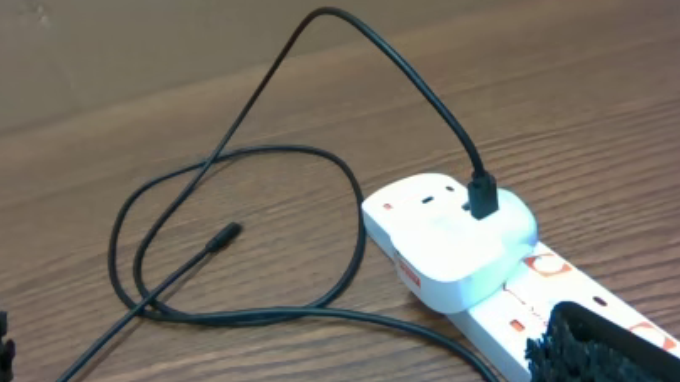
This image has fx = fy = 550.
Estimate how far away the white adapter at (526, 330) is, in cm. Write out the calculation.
True size ≈ 6.4 cm
Edges: (496, 367), (578, 270)
Apparent size = √((578 − 496)² + (367 − 270)²) = 127 px
Distance = focal length × true size / apparent size = 550 × 6.4 / 127 = 27.7 cm
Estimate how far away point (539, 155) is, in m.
0.388
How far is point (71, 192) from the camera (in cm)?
48.5
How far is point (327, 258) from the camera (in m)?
0.350
